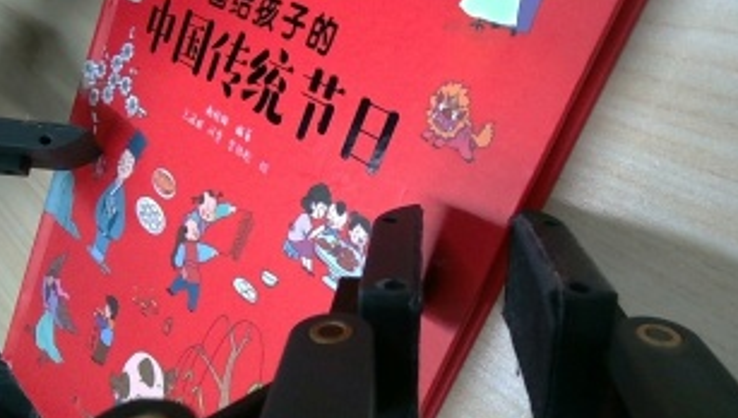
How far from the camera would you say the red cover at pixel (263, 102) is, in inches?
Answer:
about 5.1 inches
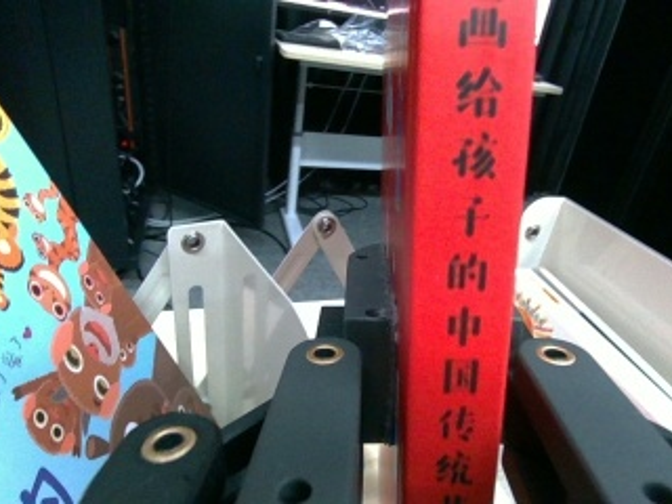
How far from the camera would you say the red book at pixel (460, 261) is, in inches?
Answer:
about 2.1 inches
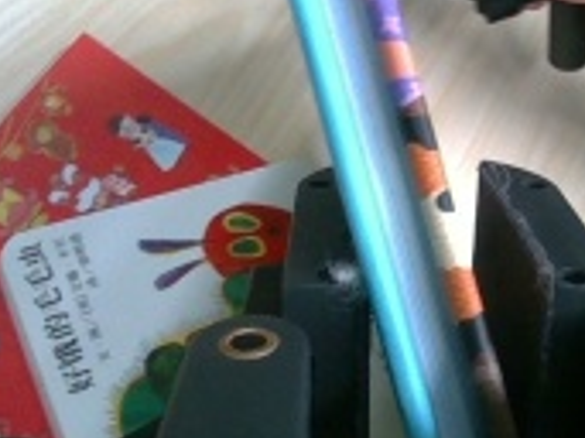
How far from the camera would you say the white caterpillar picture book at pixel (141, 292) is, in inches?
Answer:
about 10.2 inches
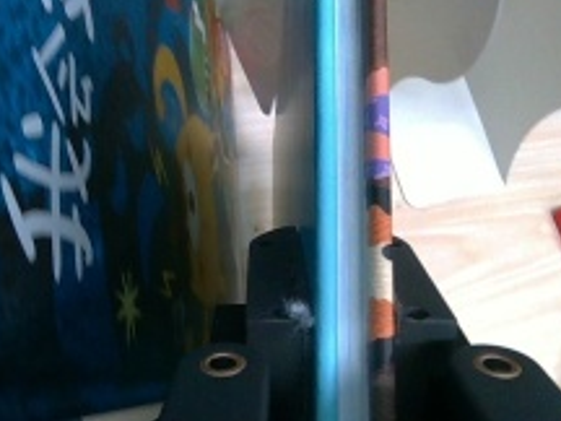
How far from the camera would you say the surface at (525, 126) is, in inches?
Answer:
about 15.3 inches
